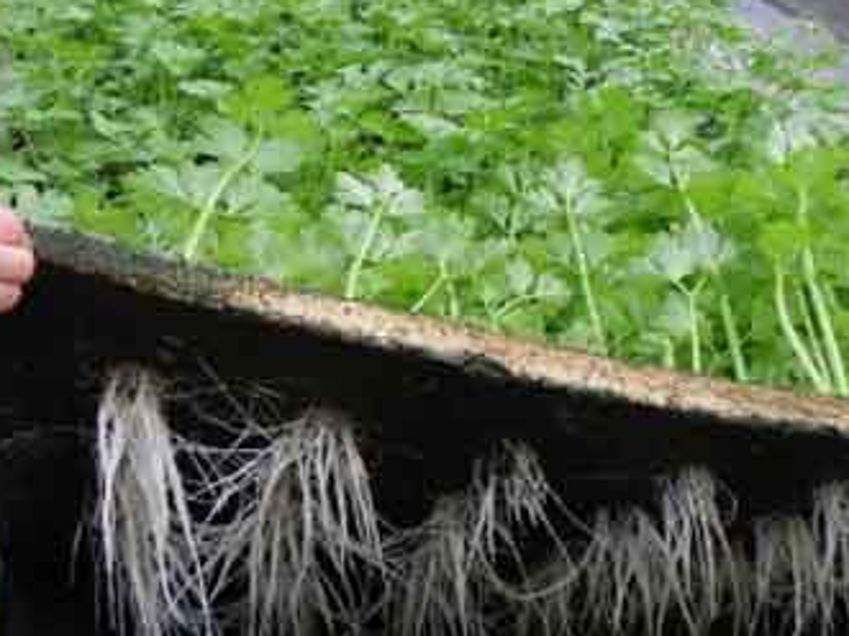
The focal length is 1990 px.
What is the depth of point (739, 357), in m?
1.495
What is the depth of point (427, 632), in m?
1.554
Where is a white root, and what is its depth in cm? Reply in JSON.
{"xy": [147, 529], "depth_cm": 141.0}
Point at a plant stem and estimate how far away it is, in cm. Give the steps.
Pixel: (586, 280)
Edge pixels: (568, 206), (604, 352)
Apparent size = sqrt((604 - 568)^2 + (352 - 206)^2) = 150 px
Physical size ≈ 11.4 cm
Distance from the camera = focal length * physical size / apparent size = 1990 * 11.4 / 150 = 151.2 cm
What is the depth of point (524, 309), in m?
1.503
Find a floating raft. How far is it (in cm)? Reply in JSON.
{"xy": [504, 396], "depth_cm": 130.4}
